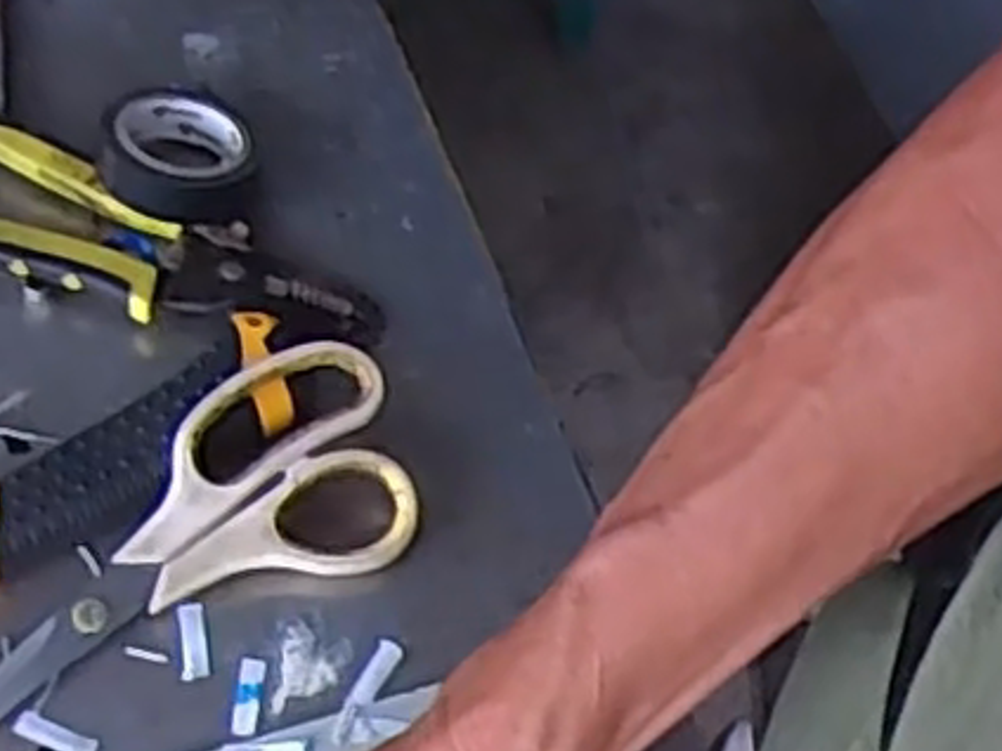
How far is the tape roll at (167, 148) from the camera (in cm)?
55.8
